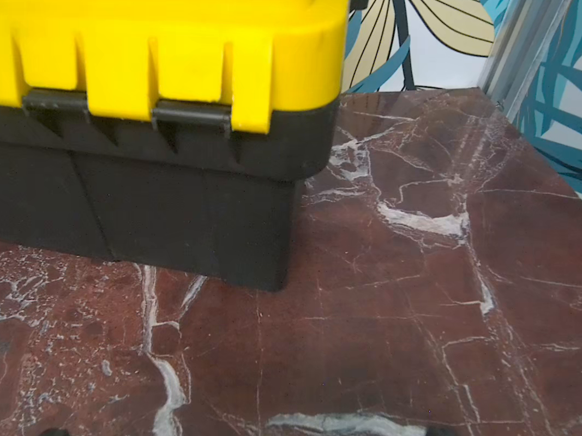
> Judging from the image, how far is the spot at [212, 100] from the spot at [427, 385]?
A) 0.11 m B) 0.18 m
B
> How much distance separates the camera from the spot at [214, 196]?
A) 0.26 m B) 0.18 m
B
> Give me the direct distance from the spot at [203, 210] to the spot at [481, 413].
A) 0.17 m B) 0.07 m C) 0.11 m
A
> What's the range from the camera to the spot at [212, 100]?
A) 0.12 m B) 0.33 m C) 0.08 m D) 0.20 m
A
